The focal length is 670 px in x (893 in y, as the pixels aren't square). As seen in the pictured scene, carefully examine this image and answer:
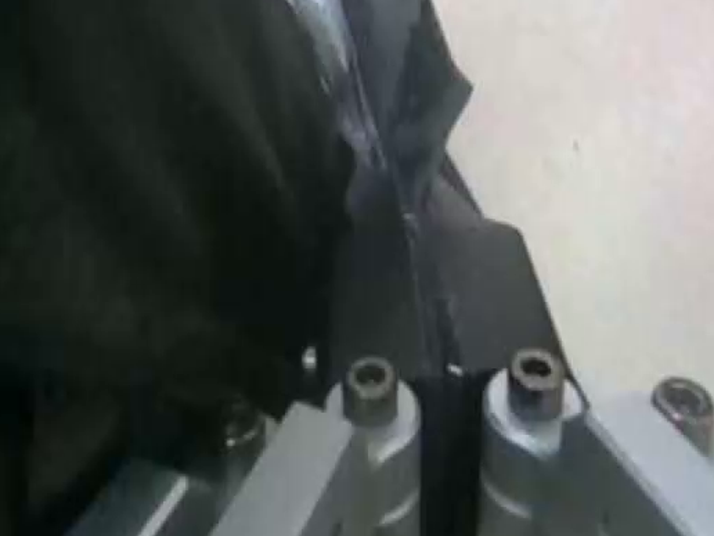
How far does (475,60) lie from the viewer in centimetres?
58.3

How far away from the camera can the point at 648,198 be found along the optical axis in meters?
0.47

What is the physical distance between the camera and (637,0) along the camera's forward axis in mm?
436

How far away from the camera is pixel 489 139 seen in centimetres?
59.1
